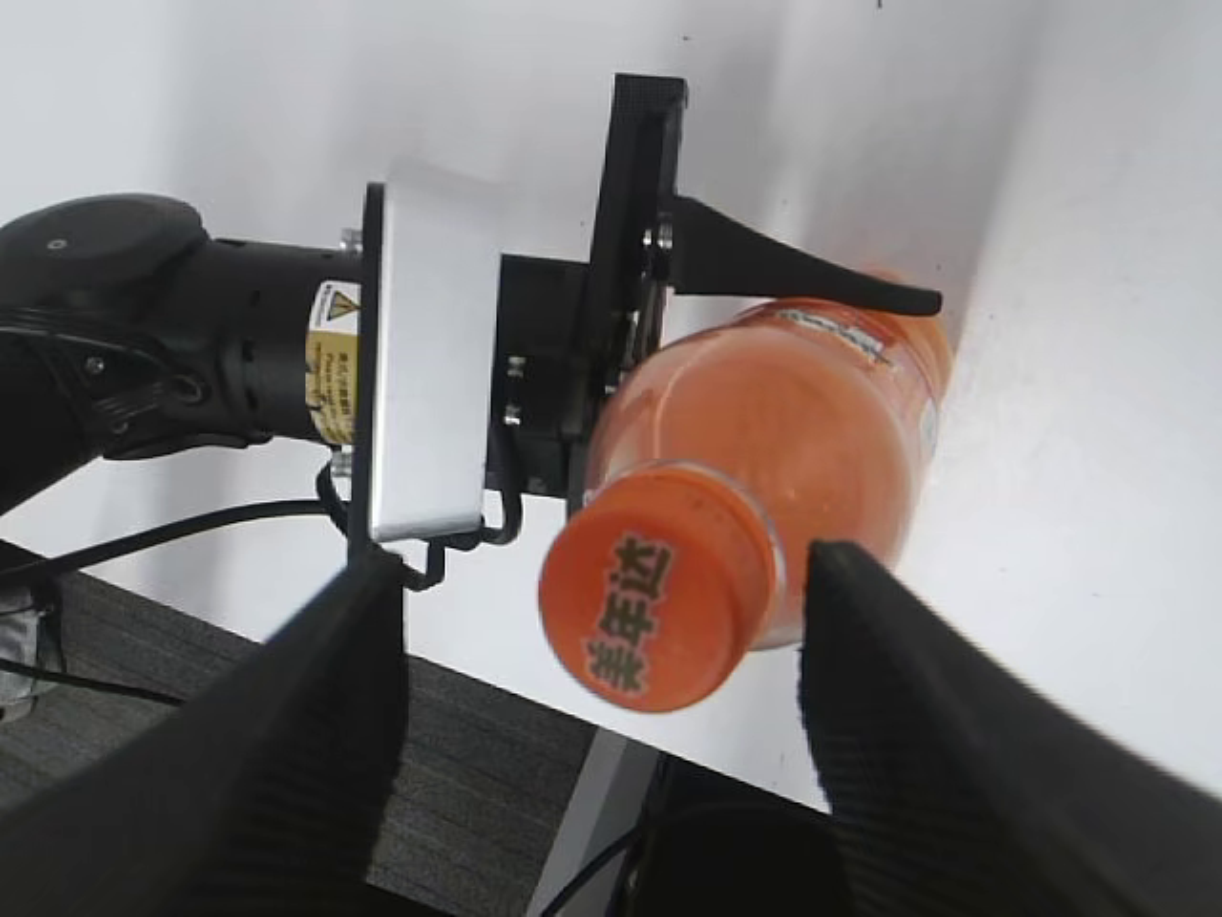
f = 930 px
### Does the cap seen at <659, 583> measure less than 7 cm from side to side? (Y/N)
Y

